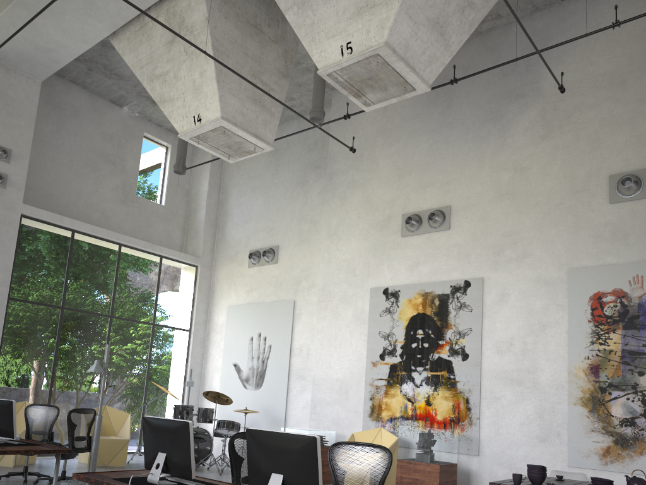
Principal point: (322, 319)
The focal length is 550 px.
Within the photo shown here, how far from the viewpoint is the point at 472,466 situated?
9.19 meters

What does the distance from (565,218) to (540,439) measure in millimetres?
3525

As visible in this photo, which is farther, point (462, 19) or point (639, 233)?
point (639, 233)

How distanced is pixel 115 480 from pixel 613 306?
7167 mm

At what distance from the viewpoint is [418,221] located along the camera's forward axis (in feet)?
34.5

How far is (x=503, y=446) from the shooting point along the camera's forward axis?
8.91 m

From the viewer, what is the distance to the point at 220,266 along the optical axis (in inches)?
588

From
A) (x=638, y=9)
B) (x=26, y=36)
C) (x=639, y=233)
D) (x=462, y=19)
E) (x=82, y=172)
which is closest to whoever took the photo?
(x=462, y=19)

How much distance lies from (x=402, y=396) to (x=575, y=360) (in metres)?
3.08

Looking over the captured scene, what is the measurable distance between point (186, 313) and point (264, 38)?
89.2 ft

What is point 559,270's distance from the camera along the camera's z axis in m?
8.80

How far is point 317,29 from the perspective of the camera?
24.5 feet

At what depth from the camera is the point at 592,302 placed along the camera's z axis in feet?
27.6

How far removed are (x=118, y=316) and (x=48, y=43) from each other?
896 inches

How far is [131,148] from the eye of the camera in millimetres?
14218

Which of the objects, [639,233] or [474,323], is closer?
[639,233]

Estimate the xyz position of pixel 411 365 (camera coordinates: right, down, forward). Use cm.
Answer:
(162, 84, 1020)

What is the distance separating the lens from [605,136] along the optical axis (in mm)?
8696

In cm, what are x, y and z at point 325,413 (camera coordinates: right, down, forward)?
(6, 191, 1129)

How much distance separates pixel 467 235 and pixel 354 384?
3573 mm

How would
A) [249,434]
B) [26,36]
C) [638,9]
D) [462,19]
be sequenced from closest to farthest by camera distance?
1. [249,434]
2. [462,19]
3. [638,9]
4. [26,36]

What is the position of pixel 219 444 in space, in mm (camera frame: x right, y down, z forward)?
(-2570, 3102, 13807)
